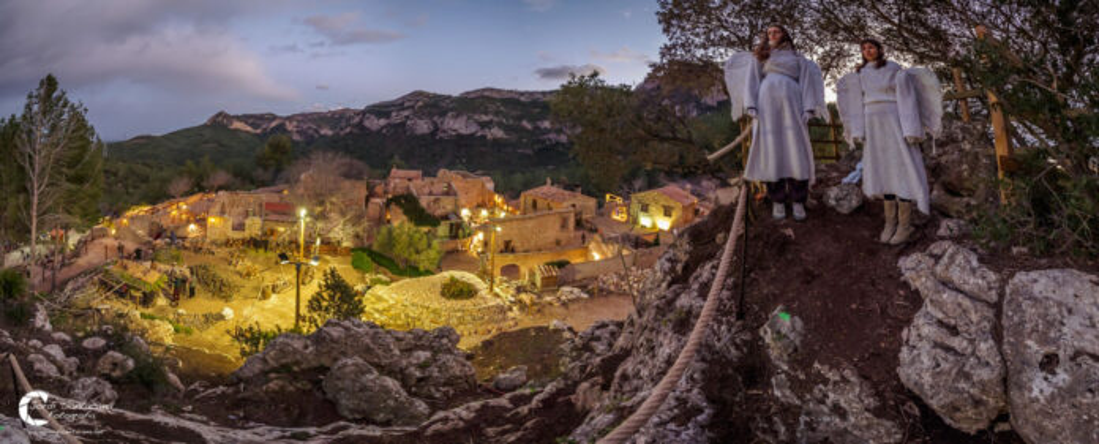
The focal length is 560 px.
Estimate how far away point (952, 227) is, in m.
4.43
